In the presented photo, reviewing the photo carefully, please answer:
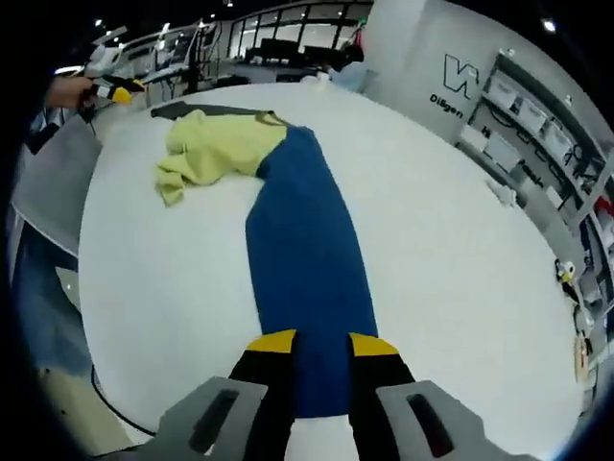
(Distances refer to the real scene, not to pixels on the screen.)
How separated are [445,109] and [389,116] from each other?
6.263 feet

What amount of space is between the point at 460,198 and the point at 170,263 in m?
0.52

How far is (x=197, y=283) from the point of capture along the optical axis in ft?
0.50

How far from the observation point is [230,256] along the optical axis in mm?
177

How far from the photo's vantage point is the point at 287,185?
8.71 inches

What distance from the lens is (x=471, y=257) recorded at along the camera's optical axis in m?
0.25

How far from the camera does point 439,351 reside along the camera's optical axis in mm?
153

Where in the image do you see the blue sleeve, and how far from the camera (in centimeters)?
(307, 250), 17.9 centimeters

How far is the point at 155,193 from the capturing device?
20.4 centimetres

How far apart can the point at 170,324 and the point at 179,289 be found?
3.3 cm

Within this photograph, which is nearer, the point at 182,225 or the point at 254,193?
the point at 182,225

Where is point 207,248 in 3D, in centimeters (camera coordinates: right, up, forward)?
(-10.6, -0.8, 17.6)

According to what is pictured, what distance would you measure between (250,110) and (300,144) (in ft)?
0.85

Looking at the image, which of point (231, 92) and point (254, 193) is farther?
point (231, 92)

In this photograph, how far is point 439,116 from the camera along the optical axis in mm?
1803

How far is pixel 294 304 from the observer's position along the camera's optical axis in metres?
0.15

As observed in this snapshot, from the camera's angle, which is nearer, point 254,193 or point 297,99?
point 254,193

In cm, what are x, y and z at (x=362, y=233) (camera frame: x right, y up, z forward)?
(5.1, 0.7, 22.9)
